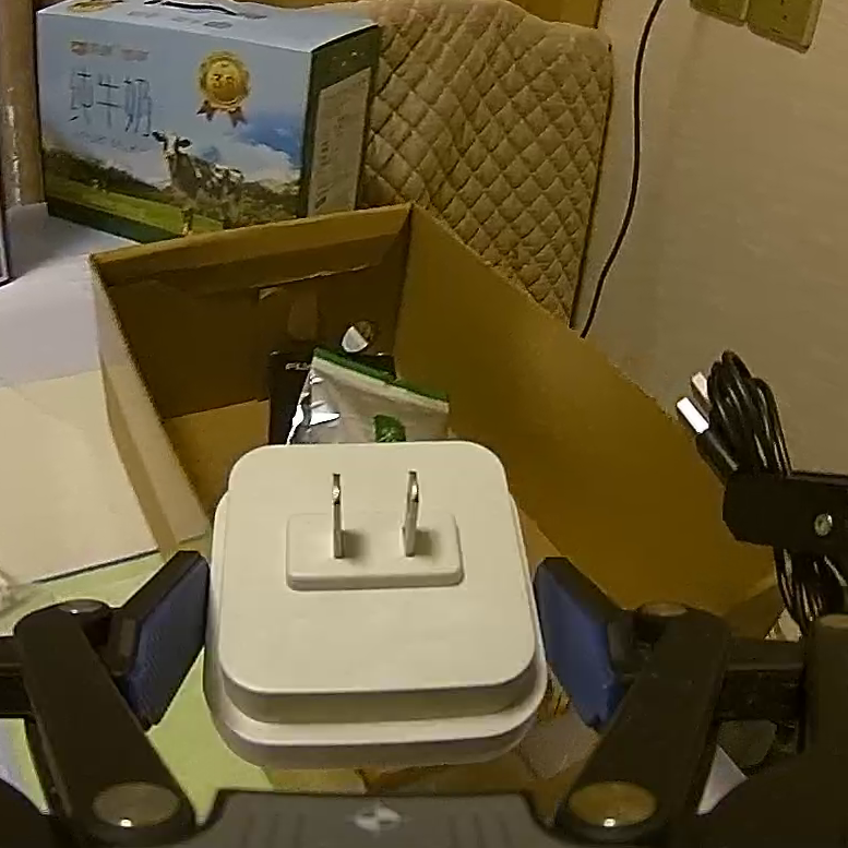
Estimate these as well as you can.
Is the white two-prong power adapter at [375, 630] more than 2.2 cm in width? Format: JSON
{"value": true}
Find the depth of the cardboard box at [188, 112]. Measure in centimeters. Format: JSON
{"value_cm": 62.0}
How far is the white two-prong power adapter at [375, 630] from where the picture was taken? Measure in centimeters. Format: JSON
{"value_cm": 12.6}
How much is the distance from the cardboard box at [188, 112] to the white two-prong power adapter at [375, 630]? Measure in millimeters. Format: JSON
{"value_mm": 574}
